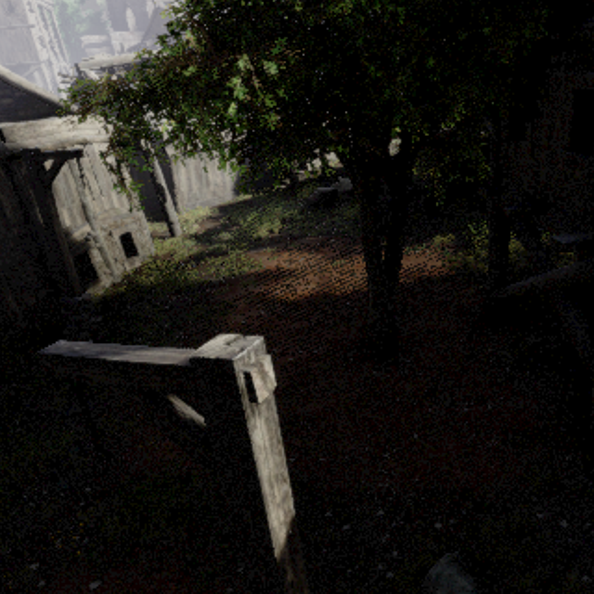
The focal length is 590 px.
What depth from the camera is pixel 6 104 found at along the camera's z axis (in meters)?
21.0

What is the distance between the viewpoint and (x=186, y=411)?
363 cm

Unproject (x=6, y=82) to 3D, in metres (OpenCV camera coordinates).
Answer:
(-9.25, -6.85, 20.69)

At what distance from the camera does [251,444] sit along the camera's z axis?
3206 millimetres

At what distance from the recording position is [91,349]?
3.75 meters

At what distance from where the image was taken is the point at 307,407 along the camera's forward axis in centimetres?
1142

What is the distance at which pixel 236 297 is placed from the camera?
56.5 ft

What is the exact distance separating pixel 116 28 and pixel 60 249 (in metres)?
65.9

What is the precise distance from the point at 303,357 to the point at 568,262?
7470mm

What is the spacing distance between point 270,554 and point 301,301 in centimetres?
1285

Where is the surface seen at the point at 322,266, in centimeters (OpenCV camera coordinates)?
(88, -88, 1848)

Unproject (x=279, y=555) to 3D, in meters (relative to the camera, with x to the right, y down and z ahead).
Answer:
(-0.09, 1.55, 3.49)

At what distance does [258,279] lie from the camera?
1823 cm

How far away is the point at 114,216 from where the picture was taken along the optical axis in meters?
20.2

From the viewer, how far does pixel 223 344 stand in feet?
10.7
